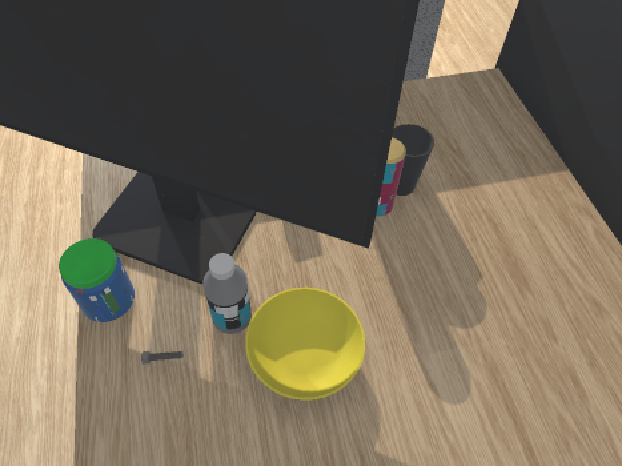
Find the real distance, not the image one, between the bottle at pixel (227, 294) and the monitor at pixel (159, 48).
~298 millimeters
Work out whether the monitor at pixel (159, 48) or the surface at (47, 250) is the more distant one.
the surface at (47, 250)
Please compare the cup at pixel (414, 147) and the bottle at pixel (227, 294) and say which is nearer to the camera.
the bottle
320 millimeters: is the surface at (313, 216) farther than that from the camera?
yes
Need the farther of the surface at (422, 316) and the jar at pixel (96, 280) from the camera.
the surface at (422, 316)
